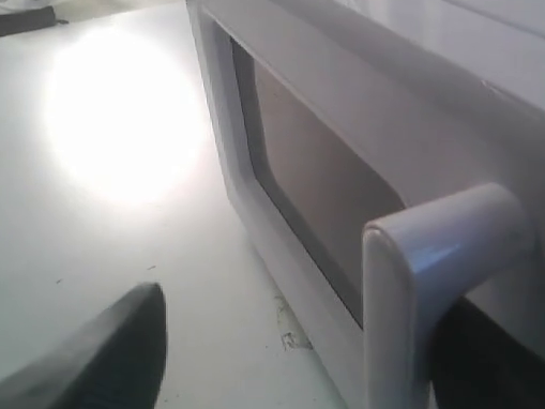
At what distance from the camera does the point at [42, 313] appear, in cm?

about 40.3 cm

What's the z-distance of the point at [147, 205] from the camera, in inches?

about 19.5 in

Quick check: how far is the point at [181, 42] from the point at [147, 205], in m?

about 0.433 m

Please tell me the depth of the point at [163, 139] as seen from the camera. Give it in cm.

about 59.2 cm

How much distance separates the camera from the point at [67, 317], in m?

about 0.395 m

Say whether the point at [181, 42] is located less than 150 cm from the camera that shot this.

yes

